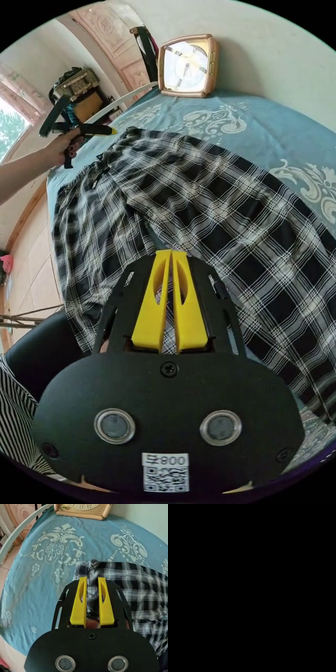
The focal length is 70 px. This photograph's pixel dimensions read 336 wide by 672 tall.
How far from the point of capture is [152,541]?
395 millimetres

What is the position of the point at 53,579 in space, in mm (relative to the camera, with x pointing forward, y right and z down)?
(309, -134, -34)

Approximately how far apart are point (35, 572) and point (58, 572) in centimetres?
12.4

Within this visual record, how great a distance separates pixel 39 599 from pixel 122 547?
0.519m

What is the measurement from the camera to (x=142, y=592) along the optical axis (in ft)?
0.979

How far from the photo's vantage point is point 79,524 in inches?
15.11

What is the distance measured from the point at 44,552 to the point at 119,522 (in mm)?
646

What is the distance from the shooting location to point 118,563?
0.324 metres

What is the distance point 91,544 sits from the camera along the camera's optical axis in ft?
1.154

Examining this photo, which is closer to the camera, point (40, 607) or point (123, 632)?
point (123, 632)

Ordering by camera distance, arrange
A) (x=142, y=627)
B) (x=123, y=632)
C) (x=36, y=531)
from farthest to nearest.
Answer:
(x=36, y=531) > (x=142, y=627) > (x=123, y=632)

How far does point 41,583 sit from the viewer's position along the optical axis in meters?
0.303

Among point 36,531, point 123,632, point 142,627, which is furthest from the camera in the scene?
point 36,531

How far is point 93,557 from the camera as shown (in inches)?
13.27

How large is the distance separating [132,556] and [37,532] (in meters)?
0.653

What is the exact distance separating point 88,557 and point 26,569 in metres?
0.327

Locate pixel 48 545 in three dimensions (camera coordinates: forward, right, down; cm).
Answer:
(34.3, -20.5, -22.8)

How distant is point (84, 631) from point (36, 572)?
36.0cm

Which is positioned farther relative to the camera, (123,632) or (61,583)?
(61,583)

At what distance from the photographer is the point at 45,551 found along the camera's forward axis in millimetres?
335

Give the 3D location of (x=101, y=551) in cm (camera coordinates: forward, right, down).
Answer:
(34.7, 8.7, -19.4)

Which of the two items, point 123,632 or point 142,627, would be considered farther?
point 142,627

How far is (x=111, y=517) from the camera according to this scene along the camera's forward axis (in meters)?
0.422
